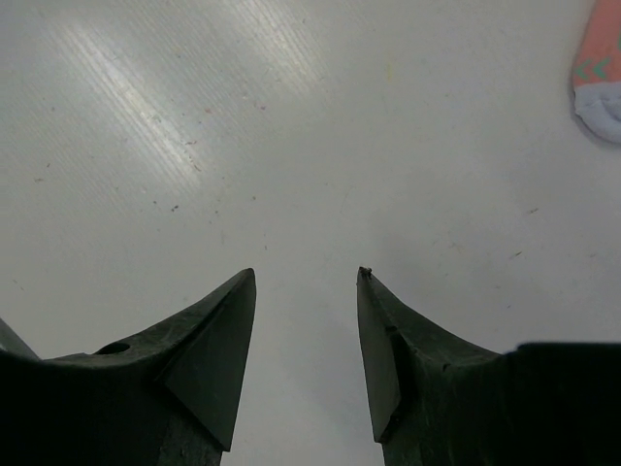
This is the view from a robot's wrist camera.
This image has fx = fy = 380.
Say the depth of the point at x=55, y=210. -> About 299 millimeters.
For my depth test, please say which of the point at x=99, y=67 and the point at x=440, y=436 is the farther object. -> The point at x=99, y=67.
How far apart, point to point, are the point at x=55, y=210 and the point at x=303, y=382? -> About 244 millimeters.
Estimate the camera's range to the point at x=179, y=83. -> About 280 millimeters.
Under 740 millimeters from the camera, the point at x=303, y=382? Write 1 for yes and 0 for no. -> 1
camera to the point at x=530, y=226 distance pls -> About 295 millimeters.
Tell me how far into the scene the point at x=522, y=214 sits, measured from the camera. -> About 294 millimeters.
